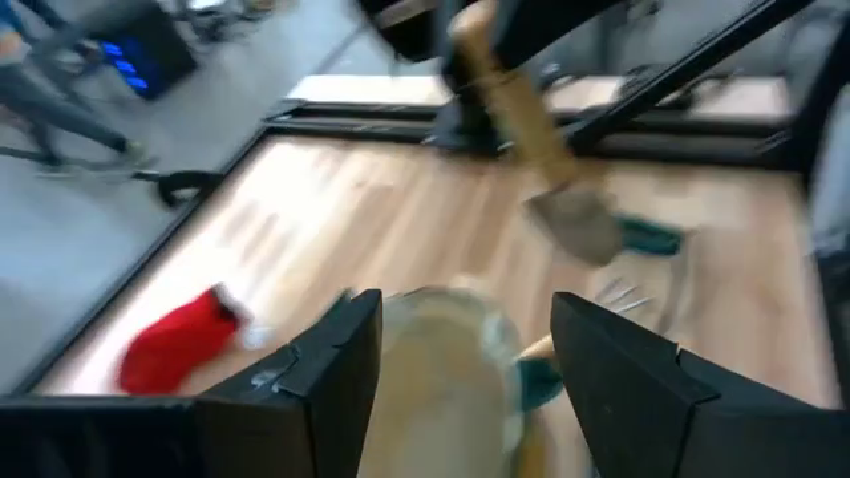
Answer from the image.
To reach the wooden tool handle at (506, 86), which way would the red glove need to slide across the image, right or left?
Right
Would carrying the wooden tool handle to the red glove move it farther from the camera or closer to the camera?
Farther
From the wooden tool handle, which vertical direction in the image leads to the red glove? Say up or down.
Down
